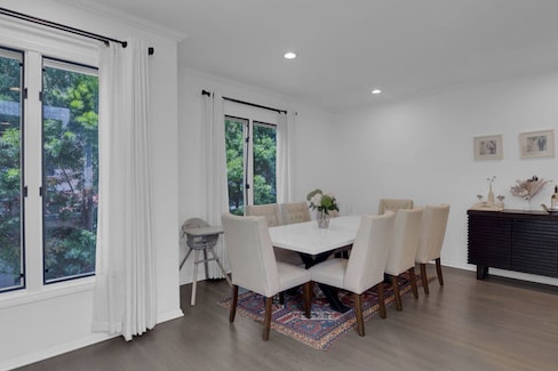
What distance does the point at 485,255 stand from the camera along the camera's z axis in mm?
4133

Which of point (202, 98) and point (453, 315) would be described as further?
point (202, 98)

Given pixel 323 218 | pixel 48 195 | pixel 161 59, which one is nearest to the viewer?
pixel 48 195

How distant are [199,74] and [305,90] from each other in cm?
171

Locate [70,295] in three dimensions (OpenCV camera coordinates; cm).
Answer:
(-164, 86, 236)

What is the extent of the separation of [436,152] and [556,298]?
2.34 m

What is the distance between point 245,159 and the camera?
182 inches

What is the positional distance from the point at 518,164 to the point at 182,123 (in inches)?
177

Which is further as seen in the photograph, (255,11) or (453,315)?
(453,315)

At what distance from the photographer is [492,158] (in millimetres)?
4436

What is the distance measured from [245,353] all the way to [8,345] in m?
1.66

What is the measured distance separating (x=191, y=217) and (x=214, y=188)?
18.4 inches

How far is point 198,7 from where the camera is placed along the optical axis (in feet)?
8.10

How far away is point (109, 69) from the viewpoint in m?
2.48

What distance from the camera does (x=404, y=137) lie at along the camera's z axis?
5277 millimetres

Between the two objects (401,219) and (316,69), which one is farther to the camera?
(316,69)

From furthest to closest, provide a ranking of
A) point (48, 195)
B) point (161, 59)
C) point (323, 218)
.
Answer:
point (323, 218) → point (161, 59) → point (48, 195)

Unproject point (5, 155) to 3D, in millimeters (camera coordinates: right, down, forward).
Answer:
(-2021, -220, 2179)

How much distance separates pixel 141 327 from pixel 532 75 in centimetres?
541

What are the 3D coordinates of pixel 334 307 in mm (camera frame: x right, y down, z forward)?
(551, 1229, 3135)

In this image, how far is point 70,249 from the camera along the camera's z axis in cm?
250

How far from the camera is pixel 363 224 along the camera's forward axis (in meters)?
2.59

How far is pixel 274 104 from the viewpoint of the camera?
4.99 m
